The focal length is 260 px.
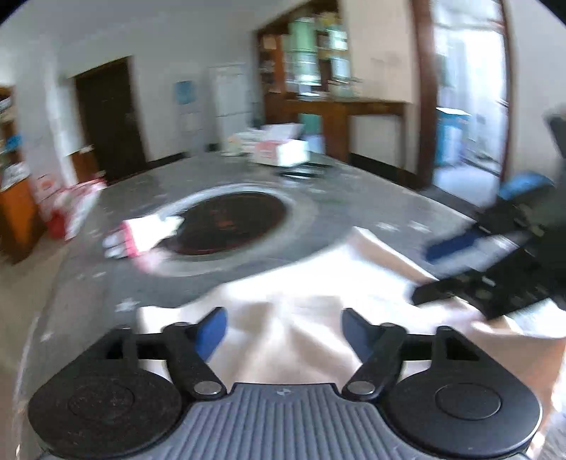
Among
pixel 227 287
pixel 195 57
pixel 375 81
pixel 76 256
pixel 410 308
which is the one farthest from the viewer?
pixel 195 57

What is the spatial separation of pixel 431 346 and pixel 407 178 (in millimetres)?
2395

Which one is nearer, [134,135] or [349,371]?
[349,371]

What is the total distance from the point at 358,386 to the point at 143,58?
4641 mm

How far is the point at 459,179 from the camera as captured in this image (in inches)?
90.73

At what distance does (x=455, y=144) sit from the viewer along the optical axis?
8.065ft

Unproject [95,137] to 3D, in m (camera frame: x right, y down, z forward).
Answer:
(-3.047, -1.778, 3.125)

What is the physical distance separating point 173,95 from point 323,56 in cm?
240.2

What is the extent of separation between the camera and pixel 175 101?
11.262 ft

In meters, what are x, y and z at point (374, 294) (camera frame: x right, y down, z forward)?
(0.088, 0.046, 0.247)

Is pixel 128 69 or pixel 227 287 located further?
pixel 128 69

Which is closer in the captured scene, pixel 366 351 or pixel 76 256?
pixel 366 351

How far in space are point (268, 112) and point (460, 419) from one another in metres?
4.569

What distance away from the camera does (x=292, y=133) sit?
649mm

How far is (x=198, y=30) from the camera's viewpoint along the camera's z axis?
9.643ft

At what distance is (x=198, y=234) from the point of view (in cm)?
40.5

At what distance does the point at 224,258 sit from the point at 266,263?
0.059 meters

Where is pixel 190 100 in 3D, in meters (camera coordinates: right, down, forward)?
(-1.502, -2.353, 3.502)

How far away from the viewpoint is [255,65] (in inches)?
143.17

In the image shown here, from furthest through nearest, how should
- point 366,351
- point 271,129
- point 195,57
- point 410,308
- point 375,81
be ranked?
point 195,57 > point 375,81 > point 271,129 > point 410,308 > point 366,351

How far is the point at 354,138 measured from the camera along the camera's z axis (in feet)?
8.374

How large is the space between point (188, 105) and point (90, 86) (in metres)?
1.761

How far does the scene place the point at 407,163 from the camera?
6.757ft
